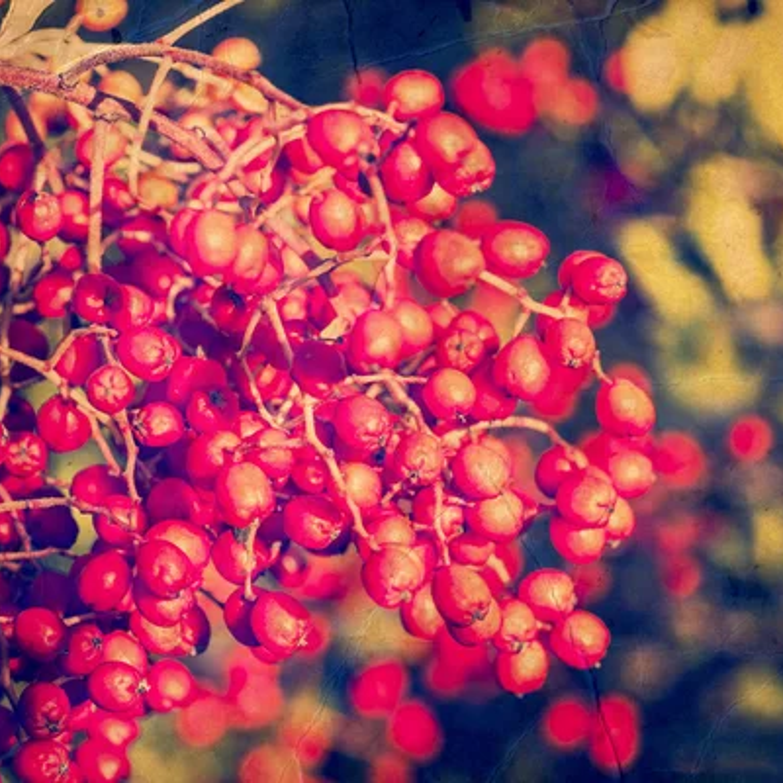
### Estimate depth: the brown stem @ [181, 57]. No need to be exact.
It's roughly 0.17 m from the lens.

